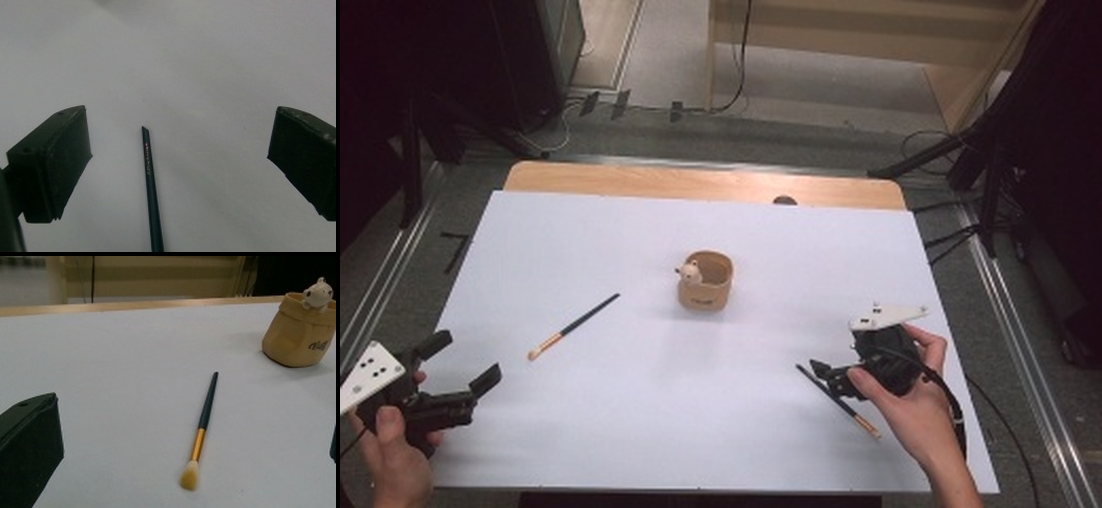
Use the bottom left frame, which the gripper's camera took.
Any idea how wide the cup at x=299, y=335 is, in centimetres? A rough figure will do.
7 cm

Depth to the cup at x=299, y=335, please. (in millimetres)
328 mm

